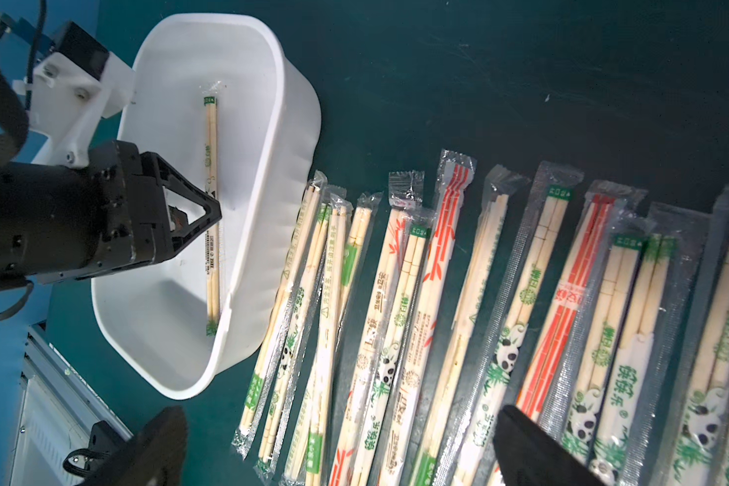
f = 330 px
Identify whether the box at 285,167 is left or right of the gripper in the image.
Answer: That's left.
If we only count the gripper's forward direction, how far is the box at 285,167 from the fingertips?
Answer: Estimated 5.9in.
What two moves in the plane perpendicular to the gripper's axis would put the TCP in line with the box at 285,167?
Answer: Move 1.3in left and 1.3in up.
